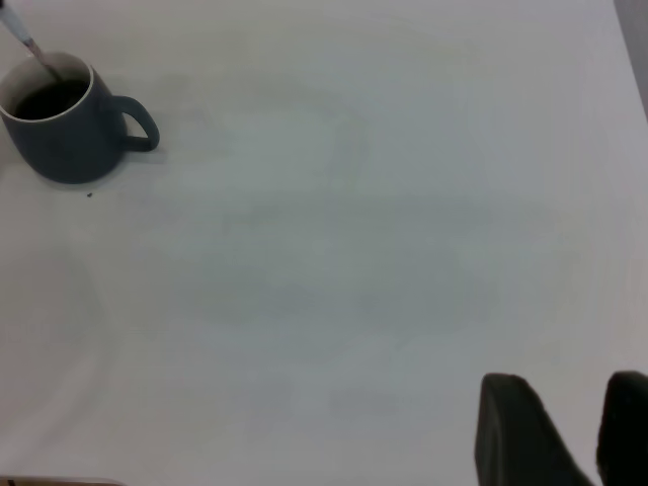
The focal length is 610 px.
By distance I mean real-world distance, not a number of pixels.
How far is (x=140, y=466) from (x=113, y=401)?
0.052 meters

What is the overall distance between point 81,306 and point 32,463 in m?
0.119

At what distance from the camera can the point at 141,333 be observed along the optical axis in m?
0.480

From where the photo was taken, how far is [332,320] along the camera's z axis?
48.8 cm

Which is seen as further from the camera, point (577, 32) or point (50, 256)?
point (577, 32)

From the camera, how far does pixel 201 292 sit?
19.61 inches

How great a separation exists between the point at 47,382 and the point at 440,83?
1.437 ft

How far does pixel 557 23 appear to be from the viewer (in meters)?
0.646

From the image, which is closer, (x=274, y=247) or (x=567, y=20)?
(x=274, y=247)

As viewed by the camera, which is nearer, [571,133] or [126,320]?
[126,320]

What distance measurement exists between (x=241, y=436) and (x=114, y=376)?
0.106 m

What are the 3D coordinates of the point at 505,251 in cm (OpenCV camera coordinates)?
(15.7, 0.3, 52.0)

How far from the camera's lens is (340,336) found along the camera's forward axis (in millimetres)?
482

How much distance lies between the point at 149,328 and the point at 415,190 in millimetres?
255

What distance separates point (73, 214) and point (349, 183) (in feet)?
0.787

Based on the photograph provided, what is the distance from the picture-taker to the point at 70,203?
535 millimetres

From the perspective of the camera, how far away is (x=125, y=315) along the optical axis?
0.487 m

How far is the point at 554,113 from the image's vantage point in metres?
0.588

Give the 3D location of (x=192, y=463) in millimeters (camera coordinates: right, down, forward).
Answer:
(-88, 151, 435)

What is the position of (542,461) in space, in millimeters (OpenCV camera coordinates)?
(33, 31, 92)

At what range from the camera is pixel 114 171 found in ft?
1.809
